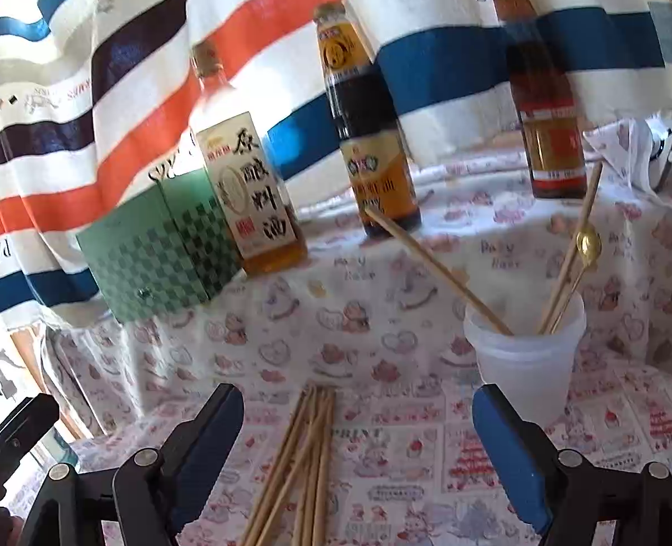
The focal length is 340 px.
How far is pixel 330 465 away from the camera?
0.264m

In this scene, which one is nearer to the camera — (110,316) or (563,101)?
(563,101)

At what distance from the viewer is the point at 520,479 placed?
6.6 cm

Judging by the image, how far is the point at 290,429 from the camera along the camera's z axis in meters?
0.320

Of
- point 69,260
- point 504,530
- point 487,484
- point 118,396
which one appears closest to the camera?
point 504,530

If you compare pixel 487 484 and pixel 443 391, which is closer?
pixel 487 484

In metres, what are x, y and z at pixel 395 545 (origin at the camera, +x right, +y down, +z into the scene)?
(0.037, 0.184, 0.174)

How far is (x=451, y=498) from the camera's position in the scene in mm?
196

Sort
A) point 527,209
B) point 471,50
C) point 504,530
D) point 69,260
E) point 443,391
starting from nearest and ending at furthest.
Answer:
1. point 504,530
2. point 471,50
3. point 527,209
4. point 443,391
5. point 69,260

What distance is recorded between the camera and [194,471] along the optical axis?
0.071m

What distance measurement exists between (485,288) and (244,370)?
0.272m

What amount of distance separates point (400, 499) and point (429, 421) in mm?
85

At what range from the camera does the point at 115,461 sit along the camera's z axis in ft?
1.136

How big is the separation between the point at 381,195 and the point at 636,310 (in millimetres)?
279

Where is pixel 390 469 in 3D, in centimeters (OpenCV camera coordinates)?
(4.3, 15.9, 24.1)

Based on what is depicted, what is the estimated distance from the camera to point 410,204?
314 mm

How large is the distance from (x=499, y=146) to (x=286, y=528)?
1.507 ft

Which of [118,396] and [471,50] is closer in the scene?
[471,50]

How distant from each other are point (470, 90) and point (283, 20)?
20.2 cm

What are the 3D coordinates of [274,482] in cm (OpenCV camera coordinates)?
(-5.7, 18.1, 25.3)

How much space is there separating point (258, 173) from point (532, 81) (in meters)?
0.275

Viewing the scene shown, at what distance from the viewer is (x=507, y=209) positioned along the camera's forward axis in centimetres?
28.4

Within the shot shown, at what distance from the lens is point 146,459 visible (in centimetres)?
6.7
